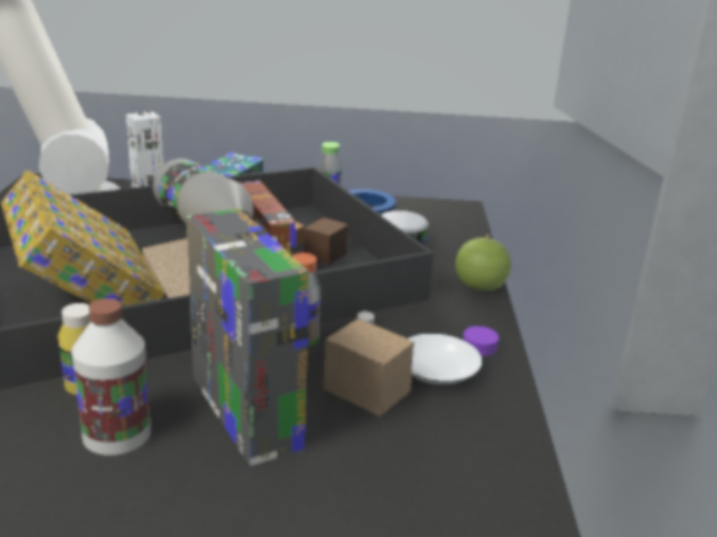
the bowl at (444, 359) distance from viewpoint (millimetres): 971
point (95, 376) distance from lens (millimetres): 742
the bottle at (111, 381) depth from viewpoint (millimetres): 746
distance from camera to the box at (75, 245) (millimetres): 917
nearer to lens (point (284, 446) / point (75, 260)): point (284, 446)
